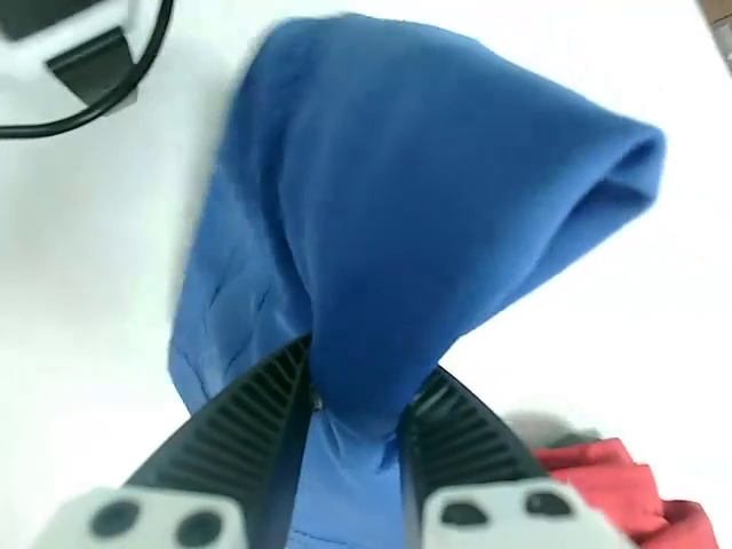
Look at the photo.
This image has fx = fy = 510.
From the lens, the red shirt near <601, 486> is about 258 millimetres away.
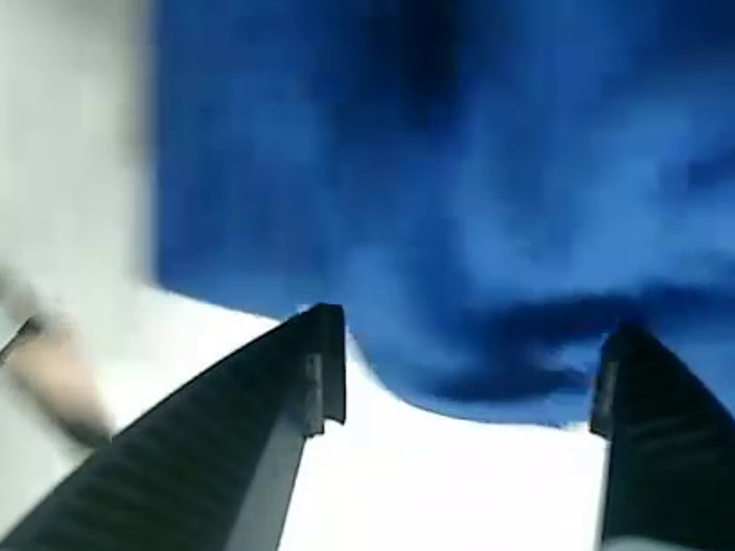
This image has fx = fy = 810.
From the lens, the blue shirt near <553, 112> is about 124 millimetres away.
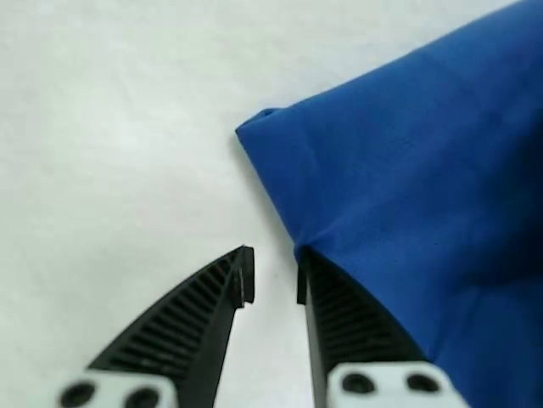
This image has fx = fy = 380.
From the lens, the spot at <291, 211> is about 133 millimetres away.
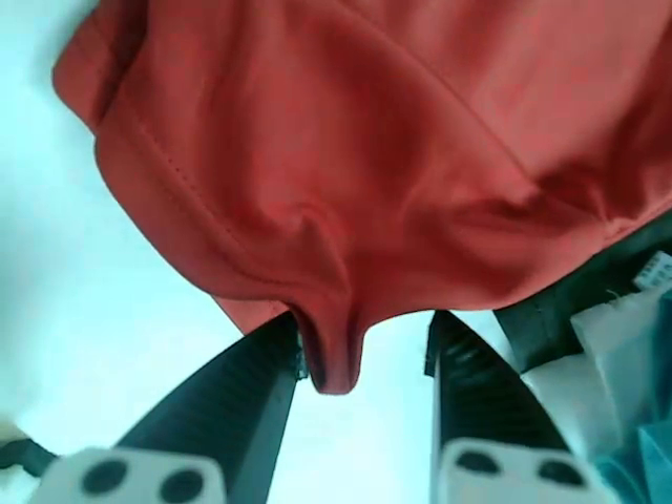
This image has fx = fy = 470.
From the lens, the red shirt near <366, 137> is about 130 millimetres away.
